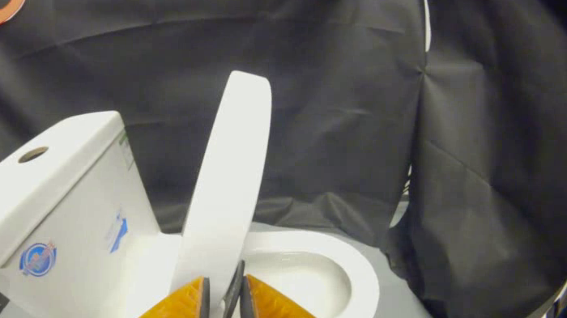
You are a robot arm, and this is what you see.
- d_depth(the spot at pixel (350, 19), the white ceramic cistern at (55, 212)): 22.4 inches
- the spot at pixel (364, 133) z-depth: 39.1 inches
- estimated depth of the spot at pixel (414, 258): 35.2 inches
